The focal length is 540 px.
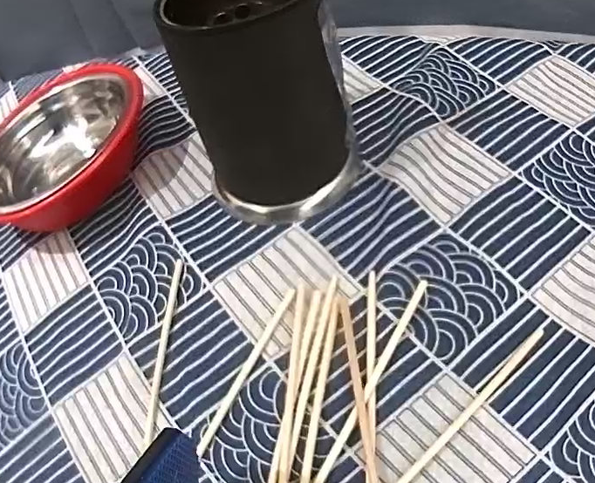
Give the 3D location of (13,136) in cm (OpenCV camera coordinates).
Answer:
(-27.8, -10.3, 46.0)

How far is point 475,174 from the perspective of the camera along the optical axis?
0.38 meters

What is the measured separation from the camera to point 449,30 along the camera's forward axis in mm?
478

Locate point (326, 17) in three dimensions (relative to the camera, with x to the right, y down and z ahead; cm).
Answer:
(1.2, -12.9, 29.2)

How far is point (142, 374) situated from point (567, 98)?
0.40 m

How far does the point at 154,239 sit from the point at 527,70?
347mm

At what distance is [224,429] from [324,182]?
0.18m

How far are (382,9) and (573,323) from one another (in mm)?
343

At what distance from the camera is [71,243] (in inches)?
16.68

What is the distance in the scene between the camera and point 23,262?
42.6 cm

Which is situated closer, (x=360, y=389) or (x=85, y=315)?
(x=360, y=389)

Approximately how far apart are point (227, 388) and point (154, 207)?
16.6 centimetres

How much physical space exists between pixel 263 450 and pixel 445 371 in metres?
0.12

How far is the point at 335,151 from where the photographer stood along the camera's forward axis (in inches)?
14.48

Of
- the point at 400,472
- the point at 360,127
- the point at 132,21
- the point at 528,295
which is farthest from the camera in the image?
the point at 132,21

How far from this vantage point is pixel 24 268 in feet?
1.38

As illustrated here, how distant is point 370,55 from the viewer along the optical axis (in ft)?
1.58

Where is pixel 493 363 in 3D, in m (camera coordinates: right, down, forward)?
(0.114, 0.072, 0.295)

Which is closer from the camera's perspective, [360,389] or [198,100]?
[360,389]

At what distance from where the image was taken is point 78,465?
0.31 meters

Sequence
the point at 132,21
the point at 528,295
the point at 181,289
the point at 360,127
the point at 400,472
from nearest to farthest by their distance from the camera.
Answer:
the point at 400,472 < the point at 528,295 < the point at 181,289 < the point at 360,127 < the point at 132,21

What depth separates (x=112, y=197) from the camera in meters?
0.44

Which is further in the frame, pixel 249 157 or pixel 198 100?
pixel 249 157
